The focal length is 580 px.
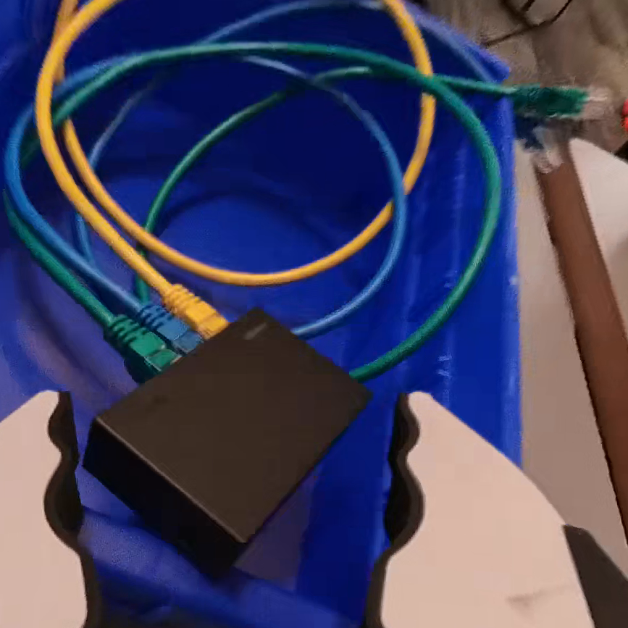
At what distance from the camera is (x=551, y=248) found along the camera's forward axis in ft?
1.563

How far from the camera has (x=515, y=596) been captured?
7.5 centimetres

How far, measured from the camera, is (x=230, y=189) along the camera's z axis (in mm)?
344

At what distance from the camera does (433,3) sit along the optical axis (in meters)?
2.907

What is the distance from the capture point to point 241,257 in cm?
31.5

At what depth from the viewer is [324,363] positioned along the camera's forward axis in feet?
0.625

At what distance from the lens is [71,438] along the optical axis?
11.0cm

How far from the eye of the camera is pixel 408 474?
0.099 m

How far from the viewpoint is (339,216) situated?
0.375 metres
